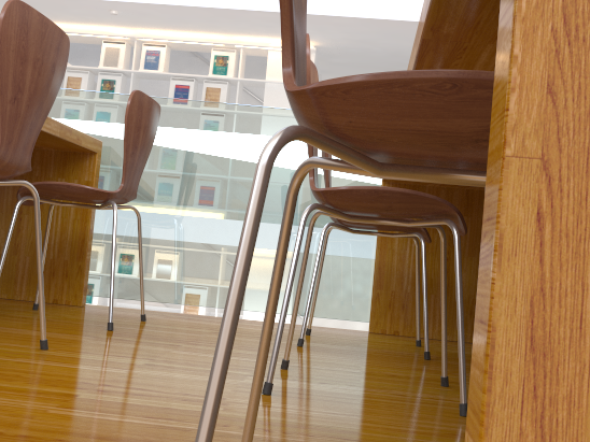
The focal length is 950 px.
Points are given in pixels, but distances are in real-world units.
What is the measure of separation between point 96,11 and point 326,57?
250 centimetres

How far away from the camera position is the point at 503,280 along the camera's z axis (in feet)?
1.23

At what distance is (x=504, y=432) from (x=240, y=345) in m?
2.26

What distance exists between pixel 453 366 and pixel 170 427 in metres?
1.39

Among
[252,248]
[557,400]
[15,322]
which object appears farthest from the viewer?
[15,322]

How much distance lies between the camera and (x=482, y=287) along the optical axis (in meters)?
0.40

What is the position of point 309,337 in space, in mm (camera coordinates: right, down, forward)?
(46, 373, 3081)

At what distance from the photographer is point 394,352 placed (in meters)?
2.85

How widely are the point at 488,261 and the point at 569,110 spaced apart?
0.07m

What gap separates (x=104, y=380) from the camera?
175 cm

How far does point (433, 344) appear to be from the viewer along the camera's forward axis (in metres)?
3.25

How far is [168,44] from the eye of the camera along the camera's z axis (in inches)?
380

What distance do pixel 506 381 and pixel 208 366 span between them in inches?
69.6

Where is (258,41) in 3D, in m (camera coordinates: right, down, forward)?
(-0.36, -1.80, 9.50)

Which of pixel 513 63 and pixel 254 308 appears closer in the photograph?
pixel 513 63

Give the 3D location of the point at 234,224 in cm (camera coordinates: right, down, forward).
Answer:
(-23, 1, 355)

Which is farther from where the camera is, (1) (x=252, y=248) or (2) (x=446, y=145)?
(2) (x=446, y=145)

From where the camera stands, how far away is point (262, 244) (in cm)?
356

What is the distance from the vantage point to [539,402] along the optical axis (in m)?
0.37

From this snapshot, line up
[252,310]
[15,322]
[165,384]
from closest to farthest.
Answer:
1. [165,384]
2. [15,322]
3. [252,310]

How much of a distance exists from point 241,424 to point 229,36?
324 inches

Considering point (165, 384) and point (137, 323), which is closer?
point (165, 384)

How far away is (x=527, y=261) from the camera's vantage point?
37 centimetres
